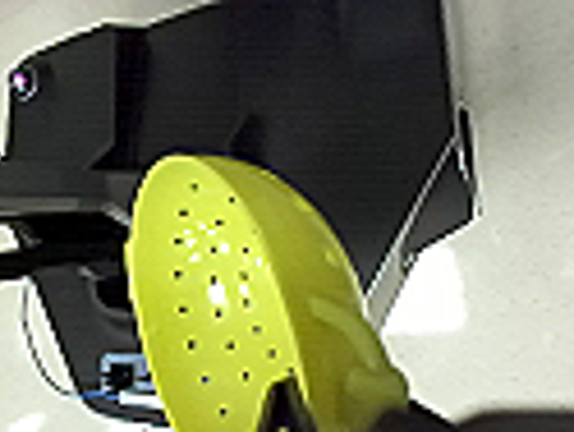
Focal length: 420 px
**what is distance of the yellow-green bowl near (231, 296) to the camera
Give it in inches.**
Looks like 7.9 inches.

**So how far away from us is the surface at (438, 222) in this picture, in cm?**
It's 44.7 centimetres away.

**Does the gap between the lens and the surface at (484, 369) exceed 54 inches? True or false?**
false

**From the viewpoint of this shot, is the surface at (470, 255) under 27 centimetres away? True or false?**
false

